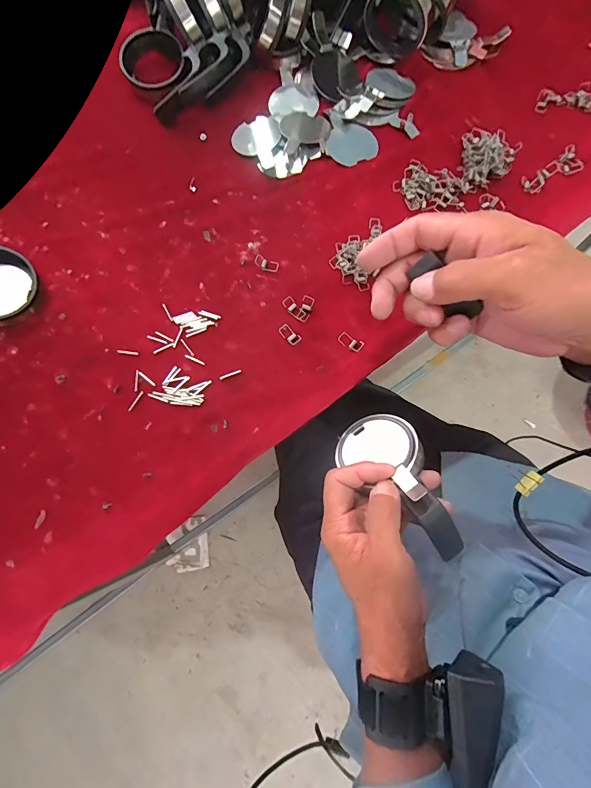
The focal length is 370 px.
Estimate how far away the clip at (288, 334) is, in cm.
33.8
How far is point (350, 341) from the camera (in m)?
0.33
